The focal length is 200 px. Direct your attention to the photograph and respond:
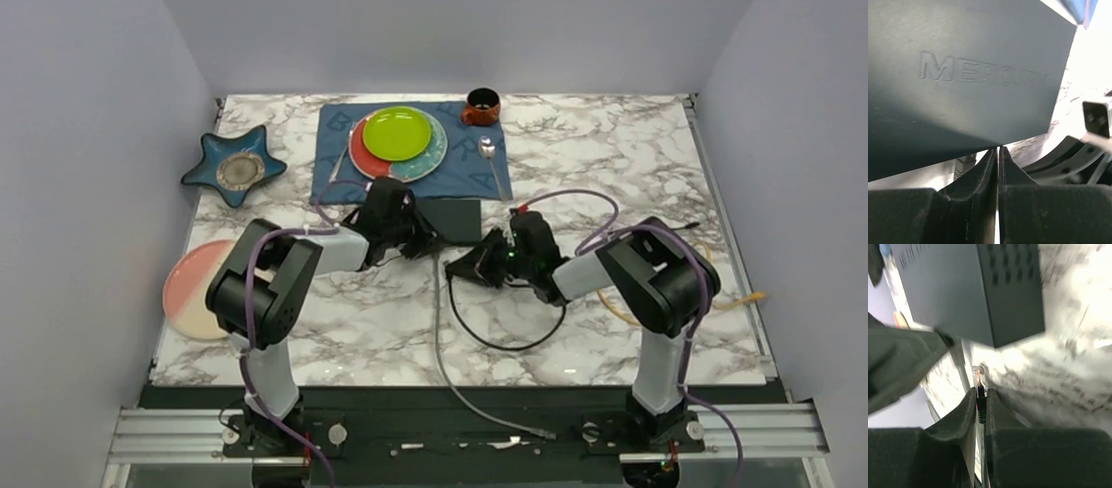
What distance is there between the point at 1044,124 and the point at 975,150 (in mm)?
83

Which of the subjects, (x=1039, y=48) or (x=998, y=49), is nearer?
(x=998, y=49)

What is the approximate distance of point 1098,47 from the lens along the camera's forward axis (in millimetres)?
274

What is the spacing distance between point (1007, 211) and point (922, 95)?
7.4 cm

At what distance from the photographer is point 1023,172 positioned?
89mm

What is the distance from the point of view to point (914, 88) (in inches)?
3.46

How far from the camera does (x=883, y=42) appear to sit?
7.4 cm

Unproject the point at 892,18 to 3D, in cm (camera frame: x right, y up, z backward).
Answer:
(-3.4, 3.6, -7.3)

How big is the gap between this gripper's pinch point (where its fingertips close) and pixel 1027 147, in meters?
0.09

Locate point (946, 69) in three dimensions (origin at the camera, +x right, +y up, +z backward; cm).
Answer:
(-2.0, 2.5, -9.5)

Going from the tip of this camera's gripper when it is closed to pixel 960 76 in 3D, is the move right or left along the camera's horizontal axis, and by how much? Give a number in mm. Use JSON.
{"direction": "left", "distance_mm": 21}

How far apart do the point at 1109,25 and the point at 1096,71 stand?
0.218 feet

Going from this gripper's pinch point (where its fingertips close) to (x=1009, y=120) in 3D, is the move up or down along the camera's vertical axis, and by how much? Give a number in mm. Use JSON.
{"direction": "up", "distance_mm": 22}

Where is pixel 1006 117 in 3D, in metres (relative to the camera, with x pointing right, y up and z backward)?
(0.012, 0.003, -0.141)

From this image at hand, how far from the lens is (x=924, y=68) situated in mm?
88

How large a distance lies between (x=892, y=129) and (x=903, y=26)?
4.1cm

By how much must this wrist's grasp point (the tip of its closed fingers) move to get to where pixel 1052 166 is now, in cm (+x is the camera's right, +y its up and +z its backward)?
(5.6, -2.4, -4.4)

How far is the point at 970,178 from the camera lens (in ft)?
0.28

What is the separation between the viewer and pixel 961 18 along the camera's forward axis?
0.09 m

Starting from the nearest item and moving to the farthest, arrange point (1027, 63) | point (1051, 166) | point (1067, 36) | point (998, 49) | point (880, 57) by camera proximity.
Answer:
point (880, 57) < point (998, 49) < point (1027, 63) < point (1067, 36) < point (1051, 166)

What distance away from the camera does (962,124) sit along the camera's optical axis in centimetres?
11.5

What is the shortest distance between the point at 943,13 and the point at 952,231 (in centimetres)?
8.2

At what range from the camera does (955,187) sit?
7.3 cm

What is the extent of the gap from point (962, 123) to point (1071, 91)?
0.20 m

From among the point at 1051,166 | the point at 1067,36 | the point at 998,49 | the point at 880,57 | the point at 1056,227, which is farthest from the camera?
the point at 1051,166

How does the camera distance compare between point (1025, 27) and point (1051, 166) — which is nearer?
point (1025, 27)
